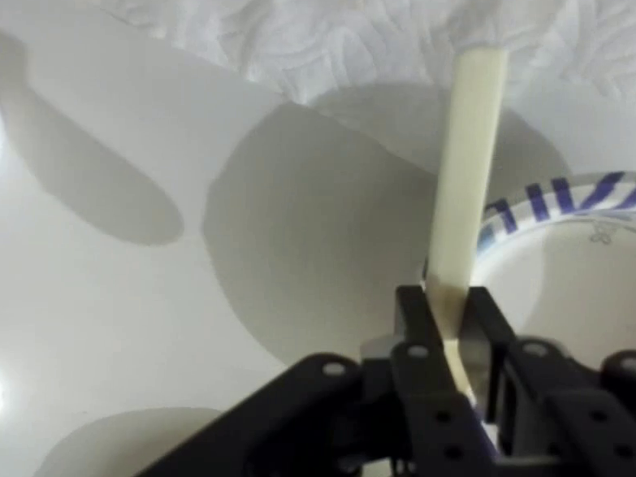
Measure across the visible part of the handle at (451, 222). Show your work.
True size ~ 1.2 cm
Edges: (432, 220), (480, 225)
Apparent size = sqrt((480 - 432)**2 + (225 - 220)**2) = 48 px
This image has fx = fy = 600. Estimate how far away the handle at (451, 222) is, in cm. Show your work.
Depth = focal length * true size / apparent size = 600 * 1.2 / 48 = 15.0 cm
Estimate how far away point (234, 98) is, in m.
0.230
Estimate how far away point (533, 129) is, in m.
0.220
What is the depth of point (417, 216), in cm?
24.2
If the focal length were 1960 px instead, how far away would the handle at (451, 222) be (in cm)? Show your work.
Depth = focal length * true size / apparent size = 1960 * 1.2 / 48 = 49.0 cm
